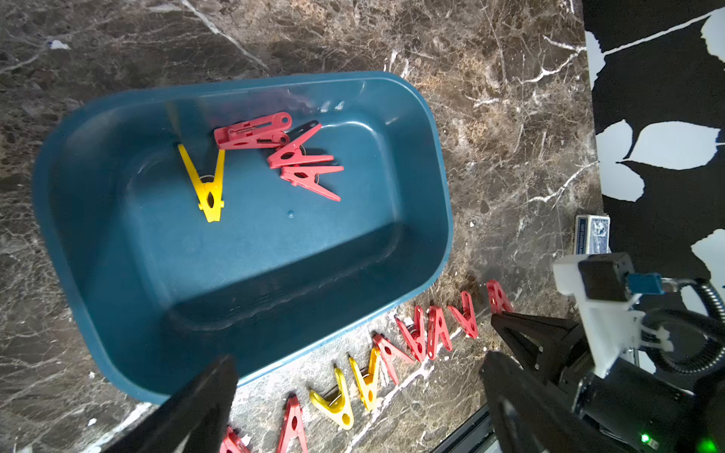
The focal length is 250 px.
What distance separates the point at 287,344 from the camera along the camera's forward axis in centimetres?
17.4

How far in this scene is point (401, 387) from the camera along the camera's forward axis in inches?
11.30

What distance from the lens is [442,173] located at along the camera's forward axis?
0.701 ft

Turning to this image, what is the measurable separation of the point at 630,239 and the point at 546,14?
416mm

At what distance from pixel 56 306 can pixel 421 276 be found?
259 mm

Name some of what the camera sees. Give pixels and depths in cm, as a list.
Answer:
- storage box [118, 314]: 14.5 cm

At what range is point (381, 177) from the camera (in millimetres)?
262

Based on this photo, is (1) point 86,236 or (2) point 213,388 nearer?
(2) point 213,388

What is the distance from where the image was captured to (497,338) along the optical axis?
1.156ft

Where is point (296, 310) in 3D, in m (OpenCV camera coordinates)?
(-0.049, 0.070, 0.210)

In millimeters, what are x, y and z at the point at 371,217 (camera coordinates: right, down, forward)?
(15, -3, 259)

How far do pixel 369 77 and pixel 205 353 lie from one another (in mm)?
215

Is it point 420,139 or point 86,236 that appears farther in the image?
point 420,139

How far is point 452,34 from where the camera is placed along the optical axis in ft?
0.982

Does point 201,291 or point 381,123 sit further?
point 381,123

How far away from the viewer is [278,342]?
17.8 cm

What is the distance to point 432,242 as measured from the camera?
0.233m

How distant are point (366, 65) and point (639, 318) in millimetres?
311
